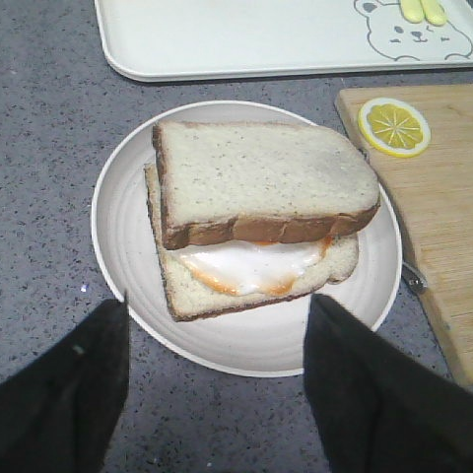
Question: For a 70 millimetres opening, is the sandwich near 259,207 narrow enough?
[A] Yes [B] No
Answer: B

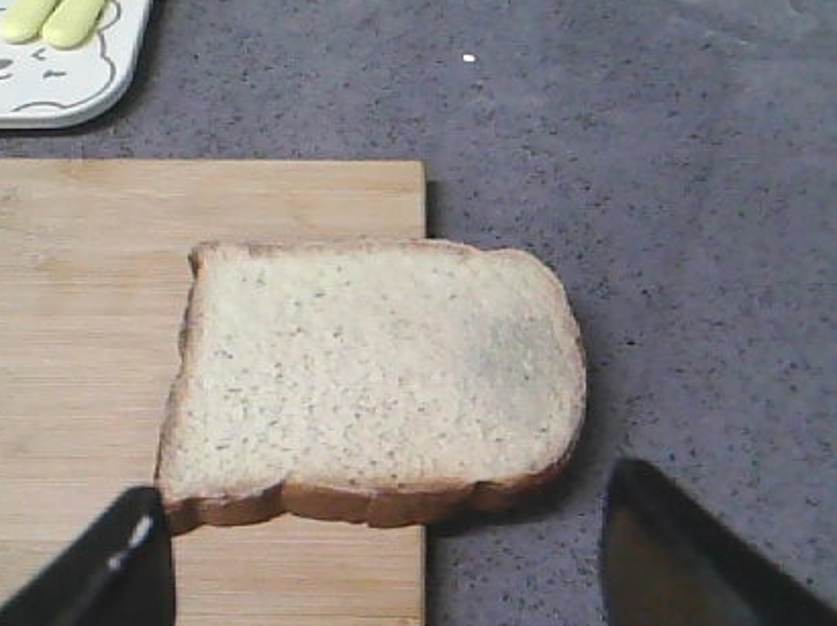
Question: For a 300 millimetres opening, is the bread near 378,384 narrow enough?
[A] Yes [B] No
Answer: A

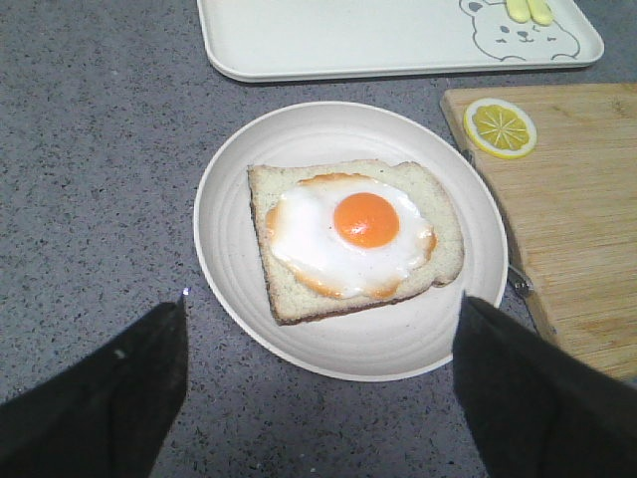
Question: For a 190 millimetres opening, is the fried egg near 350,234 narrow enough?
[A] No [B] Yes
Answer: B

